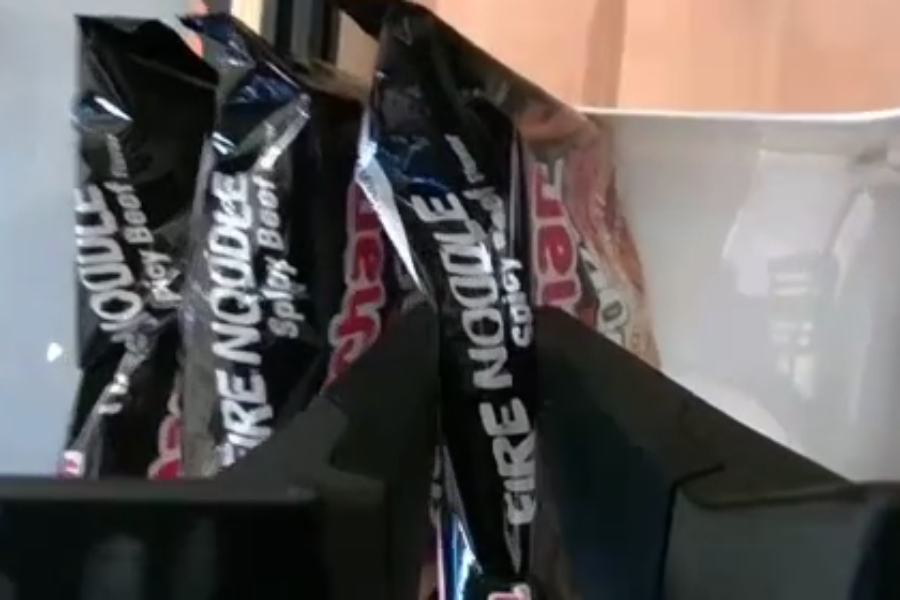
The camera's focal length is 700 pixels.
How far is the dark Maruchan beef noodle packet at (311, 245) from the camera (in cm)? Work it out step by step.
True size ≈ 3.0 cm
Opposite edges: (191, 245), (380, 245)
Size in the image = 380 − 191 = 189 px
Depth = focal length × true size ÷ size in the image = 700 × 3.0 ÷ 189 = 11.1 cm
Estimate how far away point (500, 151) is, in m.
0.103
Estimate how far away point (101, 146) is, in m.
0.119
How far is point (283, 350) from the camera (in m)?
0.108
